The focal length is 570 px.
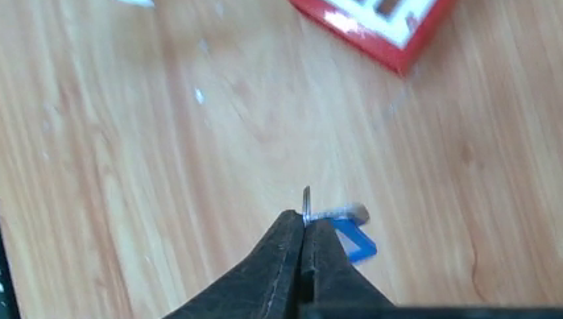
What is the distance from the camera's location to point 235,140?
0.977ft

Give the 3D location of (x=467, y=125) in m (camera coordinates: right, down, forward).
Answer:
(0.089, -0.016, 0.265)

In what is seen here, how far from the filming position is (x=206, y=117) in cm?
30.3

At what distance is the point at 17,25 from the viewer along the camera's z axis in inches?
13.27

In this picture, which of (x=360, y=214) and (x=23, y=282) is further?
(x=23, y=282)

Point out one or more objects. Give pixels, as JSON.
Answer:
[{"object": "blue key", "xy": [352, 240]}]

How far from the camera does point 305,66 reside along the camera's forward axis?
288 mm

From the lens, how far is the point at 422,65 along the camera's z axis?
272 mm

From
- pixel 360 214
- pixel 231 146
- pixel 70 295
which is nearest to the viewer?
pixel 360 214

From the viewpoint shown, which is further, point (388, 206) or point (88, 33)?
point (88, 33)

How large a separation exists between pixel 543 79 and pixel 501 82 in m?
0.019

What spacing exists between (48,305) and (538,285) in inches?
10.29

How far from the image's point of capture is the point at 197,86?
0.305m

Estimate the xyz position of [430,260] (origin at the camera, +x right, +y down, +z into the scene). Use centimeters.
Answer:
(7.2, 4.9, 26.8)

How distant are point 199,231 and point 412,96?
13.0 cm

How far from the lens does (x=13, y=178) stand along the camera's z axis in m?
0.335

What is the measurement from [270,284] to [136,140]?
231 millimetres

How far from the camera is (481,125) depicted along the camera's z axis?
26.3 centimetres
